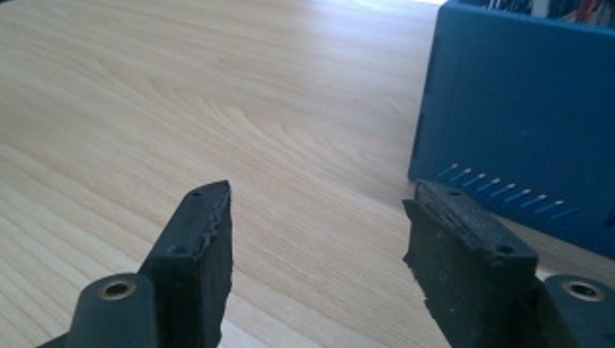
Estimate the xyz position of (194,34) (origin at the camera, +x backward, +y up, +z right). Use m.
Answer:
(-0.385, 0.127, -0.103)

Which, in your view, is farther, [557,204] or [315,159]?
[315,159]

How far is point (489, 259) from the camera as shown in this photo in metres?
0.07

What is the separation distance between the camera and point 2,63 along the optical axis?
346mm

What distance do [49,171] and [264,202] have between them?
0.415 feet

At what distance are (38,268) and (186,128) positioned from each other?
11.8cm

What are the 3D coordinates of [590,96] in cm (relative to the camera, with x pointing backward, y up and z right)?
(-15.7, 2.7, 10.0)

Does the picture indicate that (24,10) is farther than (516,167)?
Yes

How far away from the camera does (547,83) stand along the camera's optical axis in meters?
0.16

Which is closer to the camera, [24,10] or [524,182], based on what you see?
[524,182]

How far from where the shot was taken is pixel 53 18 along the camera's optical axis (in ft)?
1.41

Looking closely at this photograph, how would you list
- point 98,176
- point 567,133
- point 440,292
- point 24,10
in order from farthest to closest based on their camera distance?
point 24,10
point 98,176
point 567,133
point 440,292

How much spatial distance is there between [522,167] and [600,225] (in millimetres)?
38

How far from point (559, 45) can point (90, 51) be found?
0.35 m

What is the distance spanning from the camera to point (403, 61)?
0.33 metres

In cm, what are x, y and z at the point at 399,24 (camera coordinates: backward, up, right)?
(-39.4, 13.5, 8.2)

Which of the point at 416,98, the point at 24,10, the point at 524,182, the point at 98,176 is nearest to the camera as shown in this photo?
the point at 524,182

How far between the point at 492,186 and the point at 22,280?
0.21 meters

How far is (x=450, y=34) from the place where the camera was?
0.17 m

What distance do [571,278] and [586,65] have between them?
0.367 ft

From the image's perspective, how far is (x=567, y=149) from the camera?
17.1cm

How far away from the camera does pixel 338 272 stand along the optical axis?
0.18 metres

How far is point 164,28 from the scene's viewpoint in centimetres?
39.8
